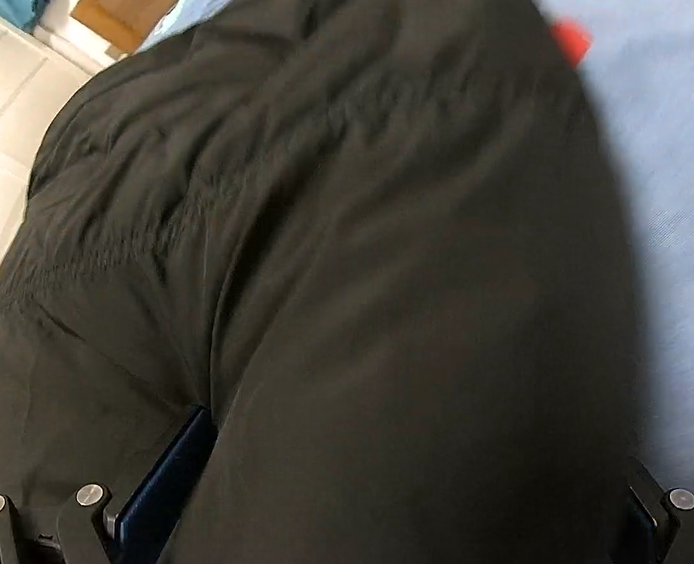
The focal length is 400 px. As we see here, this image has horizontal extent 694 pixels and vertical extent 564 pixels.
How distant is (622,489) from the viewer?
0.194 ft

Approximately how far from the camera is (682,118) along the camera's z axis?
8.1 cm

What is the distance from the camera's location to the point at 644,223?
8.3cm

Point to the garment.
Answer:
(346, 243)

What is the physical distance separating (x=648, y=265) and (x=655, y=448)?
4.5cm

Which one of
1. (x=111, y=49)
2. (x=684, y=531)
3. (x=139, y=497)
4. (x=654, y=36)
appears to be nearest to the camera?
(x=684, y=531)

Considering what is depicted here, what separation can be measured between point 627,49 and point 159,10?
168.3 centimetres

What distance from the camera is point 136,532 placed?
60mm

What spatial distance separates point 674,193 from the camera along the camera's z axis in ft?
0.258

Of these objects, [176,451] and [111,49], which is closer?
[176,451]

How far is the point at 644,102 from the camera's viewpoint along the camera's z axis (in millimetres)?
92

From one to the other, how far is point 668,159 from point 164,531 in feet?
0.528

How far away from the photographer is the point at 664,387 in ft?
0.218

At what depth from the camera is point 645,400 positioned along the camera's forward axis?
0.069 meters

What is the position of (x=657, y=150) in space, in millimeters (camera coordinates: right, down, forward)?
(88, -39, 85)

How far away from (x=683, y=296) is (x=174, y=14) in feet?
3.841

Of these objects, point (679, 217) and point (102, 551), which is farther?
point (679, 217)

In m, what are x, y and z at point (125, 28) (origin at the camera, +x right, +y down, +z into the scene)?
(-0.937, -1.035, 1.212)
